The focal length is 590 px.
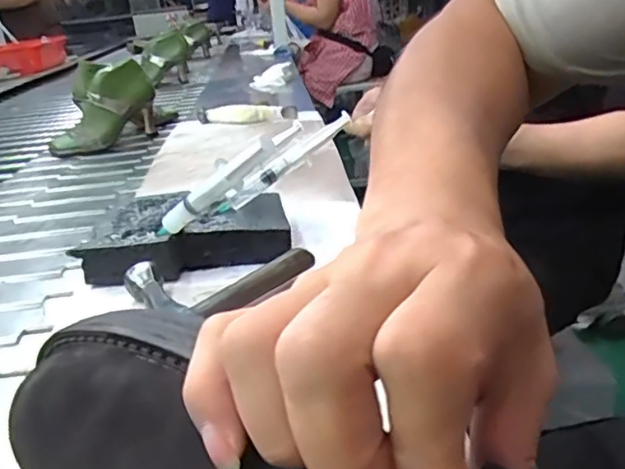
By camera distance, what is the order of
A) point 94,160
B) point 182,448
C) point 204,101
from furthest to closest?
point 204,101
point 94,160
point 182,448

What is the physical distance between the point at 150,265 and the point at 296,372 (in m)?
0.325

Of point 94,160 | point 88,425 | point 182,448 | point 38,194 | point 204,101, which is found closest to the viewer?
point 182,448

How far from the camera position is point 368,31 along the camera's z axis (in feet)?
8.294

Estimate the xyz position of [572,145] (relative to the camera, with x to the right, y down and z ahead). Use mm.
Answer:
(299, -102, 681)

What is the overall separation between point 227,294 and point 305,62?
225.0cm

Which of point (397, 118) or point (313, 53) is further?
point (313, 53)

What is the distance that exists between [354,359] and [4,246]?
710 millimetres

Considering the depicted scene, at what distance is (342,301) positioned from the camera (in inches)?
5.74

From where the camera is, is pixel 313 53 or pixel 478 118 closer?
pixel 478 118

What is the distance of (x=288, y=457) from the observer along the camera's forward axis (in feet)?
0.492

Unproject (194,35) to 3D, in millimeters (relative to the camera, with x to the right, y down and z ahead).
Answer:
(-524, -883, 2633)

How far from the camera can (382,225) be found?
0.247m

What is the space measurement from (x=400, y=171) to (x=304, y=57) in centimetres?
237.9

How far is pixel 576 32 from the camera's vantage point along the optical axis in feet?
1.080

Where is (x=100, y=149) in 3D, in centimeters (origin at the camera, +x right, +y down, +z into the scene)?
(-40.3, -16.2, 112.8)

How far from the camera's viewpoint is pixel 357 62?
264.8 centimetres

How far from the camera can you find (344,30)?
8.030 ft

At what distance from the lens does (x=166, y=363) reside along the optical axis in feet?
0.681

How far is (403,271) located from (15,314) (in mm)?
514

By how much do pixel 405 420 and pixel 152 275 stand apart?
1.084 ft

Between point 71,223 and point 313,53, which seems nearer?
point 71,223

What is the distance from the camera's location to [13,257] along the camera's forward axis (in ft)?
2.293
